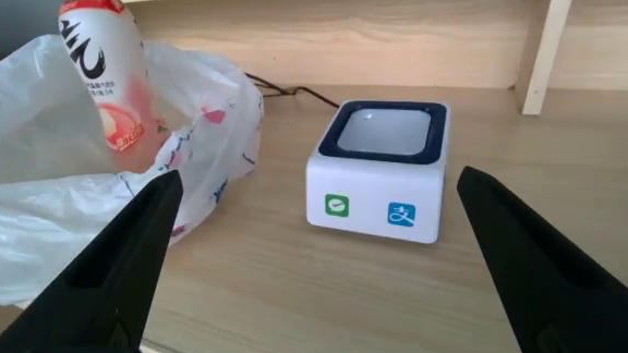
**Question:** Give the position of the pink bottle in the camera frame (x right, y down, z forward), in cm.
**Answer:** (-17.9, -11.1, 32.2)

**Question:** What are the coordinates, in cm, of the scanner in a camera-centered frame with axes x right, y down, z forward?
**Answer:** (5.9, -0.7, 24.5)

